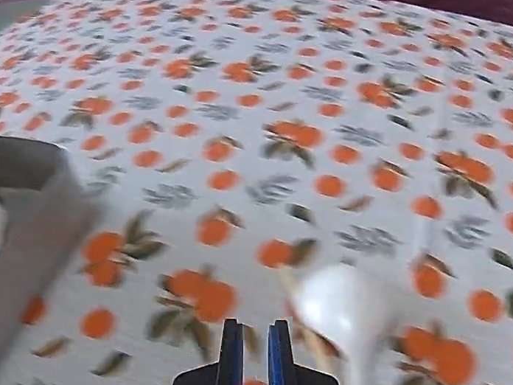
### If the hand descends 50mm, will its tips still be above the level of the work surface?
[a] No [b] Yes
b

